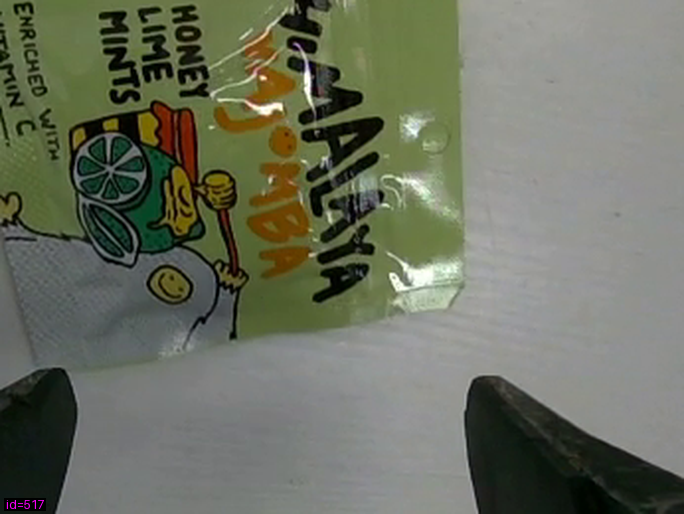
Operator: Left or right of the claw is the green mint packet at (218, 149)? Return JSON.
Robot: {"answer": "left"}
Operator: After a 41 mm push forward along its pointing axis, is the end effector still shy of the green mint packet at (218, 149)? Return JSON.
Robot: {"answer": true}
